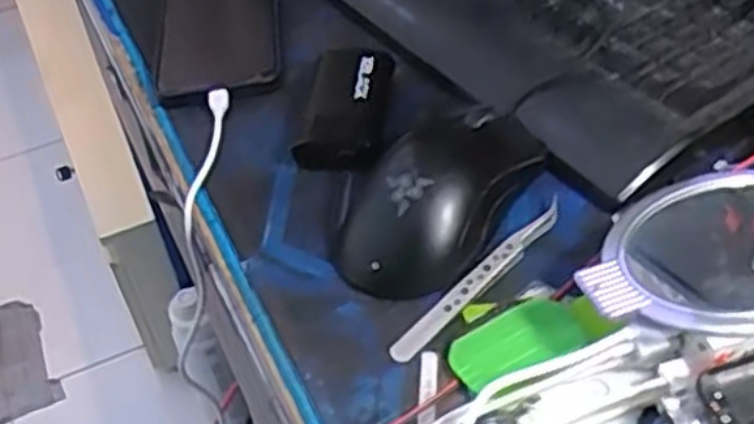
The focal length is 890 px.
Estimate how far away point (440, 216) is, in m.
0.424
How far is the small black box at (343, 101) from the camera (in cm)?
50.7
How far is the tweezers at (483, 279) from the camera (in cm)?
41.7
